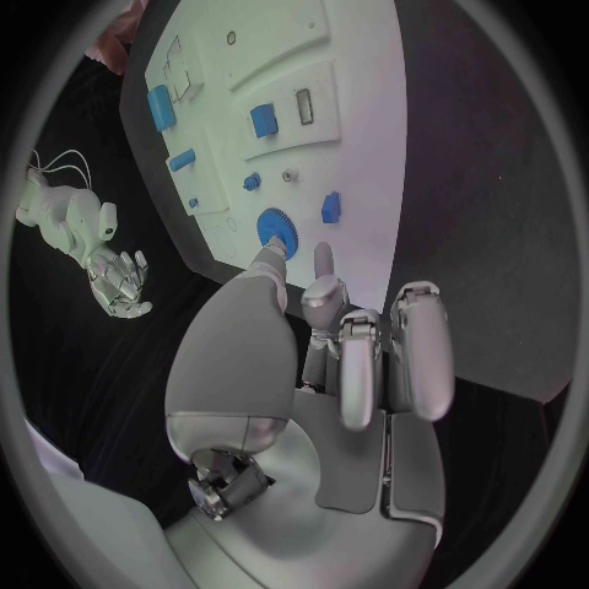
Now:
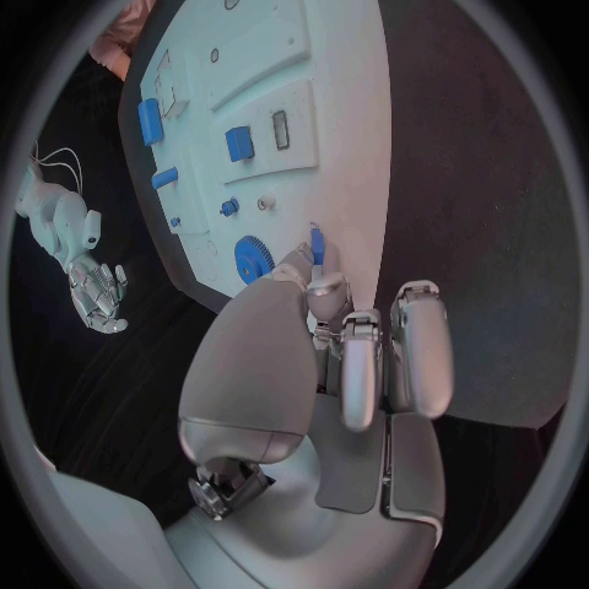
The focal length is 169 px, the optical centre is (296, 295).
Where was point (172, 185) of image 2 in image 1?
[189, 167]
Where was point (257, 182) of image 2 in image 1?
[280, 156]
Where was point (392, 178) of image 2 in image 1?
[407, 150]
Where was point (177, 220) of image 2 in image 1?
[195, 200]
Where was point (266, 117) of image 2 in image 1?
[290, 95]
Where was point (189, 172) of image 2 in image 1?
[207, 152]
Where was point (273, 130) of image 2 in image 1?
[297, 107]
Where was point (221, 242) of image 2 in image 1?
[242, 217]
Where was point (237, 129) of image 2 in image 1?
[260, 107]
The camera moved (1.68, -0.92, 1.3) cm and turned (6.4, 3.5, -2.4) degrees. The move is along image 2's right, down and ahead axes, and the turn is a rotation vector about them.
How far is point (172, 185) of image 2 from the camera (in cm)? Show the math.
In image 1: (189, 167)
Lens distortion: too large to triangulate
Estimated depth: about 19.9 cm
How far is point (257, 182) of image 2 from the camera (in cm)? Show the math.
In image 1: (280, 156)
Lens distortion: too large to triangulate
Estimated depth: about 14.8 cm
